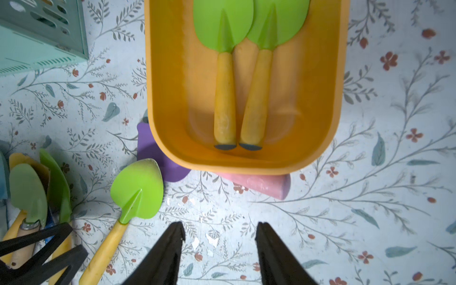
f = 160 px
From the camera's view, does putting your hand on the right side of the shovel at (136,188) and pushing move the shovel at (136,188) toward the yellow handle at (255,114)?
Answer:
No.
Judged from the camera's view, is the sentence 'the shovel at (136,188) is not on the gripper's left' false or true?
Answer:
False.
